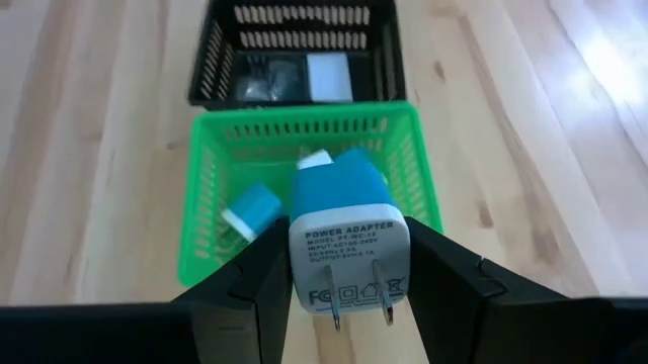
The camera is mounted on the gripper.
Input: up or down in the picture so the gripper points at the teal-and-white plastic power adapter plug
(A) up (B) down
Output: A
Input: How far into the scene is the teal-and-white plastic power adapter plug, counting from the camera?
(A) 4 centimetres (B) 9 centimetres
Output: B
